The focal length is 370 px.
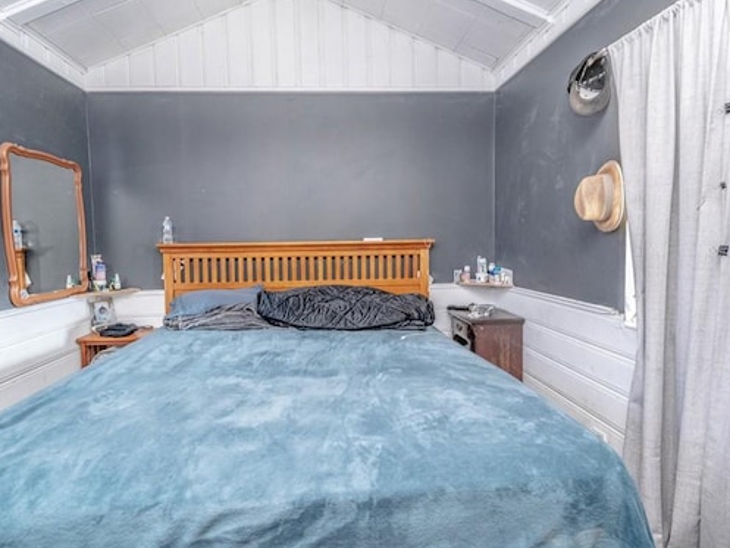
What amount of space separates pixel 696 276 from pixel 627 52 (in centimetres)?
111

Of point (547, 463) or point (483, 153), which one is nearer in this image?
point (547, 463)

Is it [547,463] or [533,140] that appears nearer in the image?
[547,463]

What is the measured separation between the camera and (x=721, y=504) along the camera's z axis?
56.2 inches

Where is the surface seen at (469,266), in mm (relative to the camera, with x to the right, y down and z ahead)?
(916, -72, 3371)

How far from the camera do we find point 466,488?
37.9 inches

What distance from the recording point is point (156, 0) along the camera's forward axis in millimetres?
2517

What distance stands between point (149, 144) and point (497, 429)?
3.32 meters

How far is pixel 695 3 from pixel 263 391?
230 centimetres

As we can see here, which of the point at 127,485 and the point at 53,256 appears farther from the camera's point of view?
the point at 53,256

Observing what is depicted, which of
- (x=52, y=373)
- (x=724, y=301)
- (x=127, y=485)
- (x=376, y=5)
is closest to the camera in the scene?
(x=127, y=485)

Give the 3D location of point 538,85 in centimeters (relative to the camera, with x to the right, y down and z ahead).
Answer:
(121, -134, 266)

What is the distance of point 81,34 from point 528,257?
3.70 meters

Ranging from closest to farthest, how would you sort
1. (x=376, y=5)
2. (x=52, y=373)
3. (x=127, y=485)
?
1. (x=127, y=485)
2. (x=52, y=373)
3. (x=376, y=5)

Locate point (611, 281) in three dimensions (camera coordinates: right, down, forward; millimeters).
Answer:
(1324, 35, 2095)

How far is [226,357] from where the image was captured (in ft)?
6.45

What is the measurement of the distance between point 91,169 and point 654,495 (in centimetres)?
419

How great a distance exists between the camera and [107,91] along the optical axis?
9.60 ft

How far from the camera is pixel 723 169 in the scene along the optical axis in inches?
55.6

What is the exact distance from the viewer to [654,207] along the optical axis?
1.65 m

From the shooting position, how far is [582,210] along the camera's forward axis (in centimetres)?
209

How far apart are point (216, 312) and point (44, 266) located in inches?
48.0

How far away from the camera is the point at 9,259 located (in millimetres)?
2144
